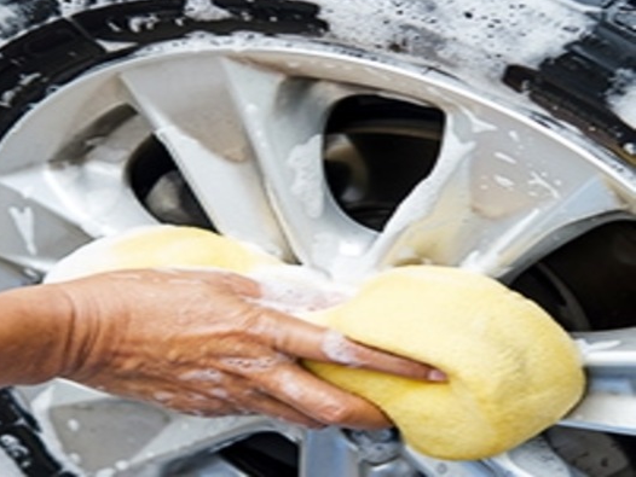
Roughly how long would you say the soapy sponge at 410,324 is?
(A) 9.1 inches (B) 18.0 inches
A
